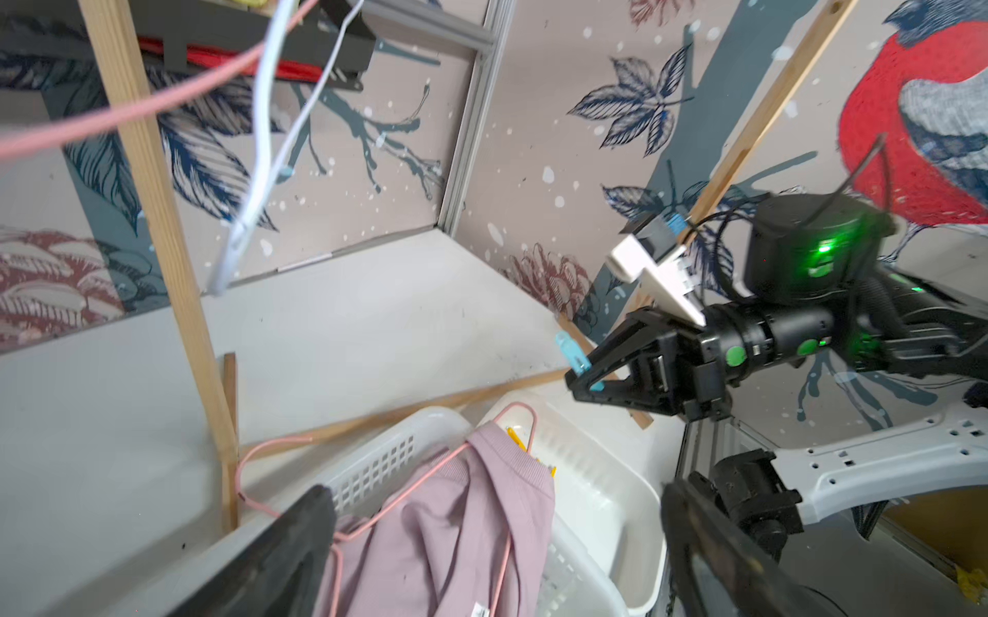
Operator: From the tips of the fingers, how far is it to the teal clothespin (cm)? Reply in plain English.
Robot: Approximately 20.7 centimeters.
